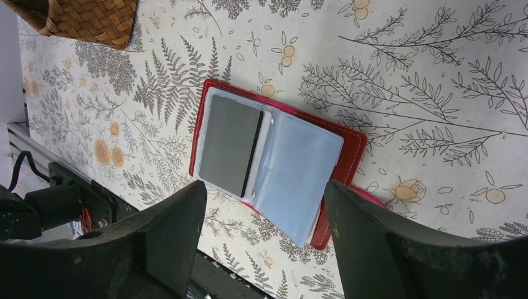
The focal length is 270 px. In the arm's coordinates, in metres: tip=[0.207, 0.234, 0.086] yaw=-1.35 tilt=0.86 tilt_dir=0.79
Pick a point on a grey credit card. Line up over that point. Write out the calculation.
Grey credit card: at (235, 118)
Where the gripper would land: (310, 163)
Gap right in the picture ≈ -0.074 m
Gap up in the picture ≈ 0.031 m
Picture right, in the arm's axes = (cos(yaw), sin(yaw)) = (cos(-1.35), sin(-1.35)) = (0.219, -0.976)
Picture up, in the arm's axes = (-sin(yaw), cos(yaw)) = (0.976, 0.219)
Move = gap right * picture right + gap up * picture up = -0.074 * (0.219, -0.976) + 0.031 * (0.976, 0.219) = (0.014, 0.079) m
New position = tip + move = (0.207, 0.234) + (0.014, 0.079) = (0.221, 0.313) m
Length of the move = sqrt(0.014^2 + 0.079^2) = 0.080 m
Lined up before moving (within 0.02 m)? 0.080 >= 0.02, so no
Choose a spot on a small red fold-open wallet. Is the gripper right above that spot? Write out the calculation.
Small red fold-open wallet: at (270, 154)
Where the gripper would land: (310, 163)
Gap right in the picture ≈ -0.042 m
Gap up in the picture ≈ 0.001 m
Picture right, in the arm's axes = (cos(yaw), sin(yaw)) = (cos(-1.35), sin(-1.35)) = (0.219, -0.976)
Picture up, in the arm's axes = (-sin(yaw), cos(yaw)) = (0.976, 0.219)
Move = gap right * picture right + gap up * picture up = -0.042 * (0.219, -0.976) + 0.001 * (0.976, 0.219) = (-0.008, 0.041) m
New position = tip + move = (0.207, 0.234) + (-0.008, 0.041) = (0.199, 0.275) m
Length of the move = sqrt((-0.008)^2 + 0.041^2) = 0.042 m
Lined up (within 0.02 m)? 0.042 >= 0.02, so no
